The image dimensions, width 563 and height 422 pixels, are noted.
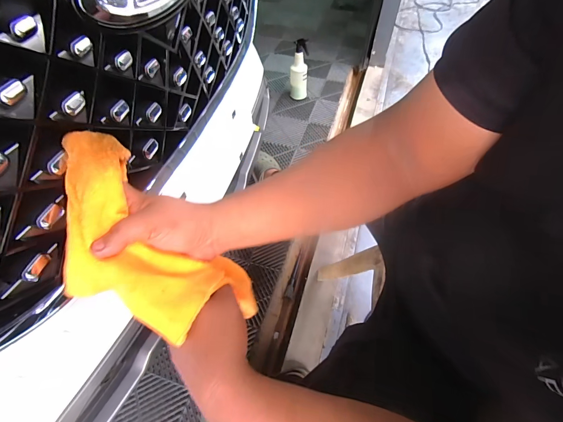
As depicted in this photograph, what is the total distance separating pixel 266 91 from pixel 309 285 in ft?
2.24

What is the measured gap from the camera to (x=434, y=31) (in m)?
2.33

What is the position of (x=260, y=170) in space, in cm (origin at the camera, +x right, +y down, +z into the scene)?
(-8.2, -16.2, 117.2)

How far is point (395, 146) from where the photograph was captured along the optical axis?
310 millimetres

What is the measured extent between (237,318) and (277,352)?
0.66 metres

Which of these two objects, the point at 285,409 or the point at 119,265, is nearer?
the point at 285,409

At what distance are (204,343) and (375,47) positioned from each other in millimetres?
1899

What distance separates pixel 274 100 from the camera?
164.0cm

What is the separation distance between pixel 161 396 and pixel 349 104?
157.5 centimetres

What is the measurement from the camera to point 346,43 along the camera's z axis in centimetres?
204.6

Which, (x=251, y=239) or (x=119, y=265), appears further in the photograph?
(x=251, y=239)

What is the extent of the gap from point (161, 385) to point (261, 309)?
0.33 metres

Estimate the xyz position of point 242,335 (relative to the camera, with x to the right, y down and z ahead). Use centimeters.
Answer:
(-4.0, 12.7, 29.9)

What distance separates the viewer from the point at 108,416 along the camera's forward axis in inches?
20.01

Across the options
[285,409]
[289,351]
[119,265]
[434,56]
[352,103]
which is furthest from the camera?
[434,56]

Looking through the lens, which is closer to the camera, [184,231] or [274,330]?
[184,231]

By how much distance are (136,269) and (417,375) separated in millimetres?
303

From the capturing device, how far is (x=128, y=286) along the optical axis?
0.28 metres

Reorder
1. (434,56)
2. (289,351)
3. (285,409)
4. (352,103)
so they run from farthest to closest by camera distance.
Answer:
(434,56) → (352,103) → (289,351) → (285,409)

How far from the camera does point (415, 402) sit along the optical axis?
282mm

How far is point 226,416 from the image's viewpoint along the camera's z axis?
0.24 meters

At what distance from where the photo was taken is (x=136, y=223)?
27.0 cm

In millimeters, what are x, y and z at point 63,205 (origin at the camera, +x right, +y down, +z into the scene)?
(-227, -5, 305)
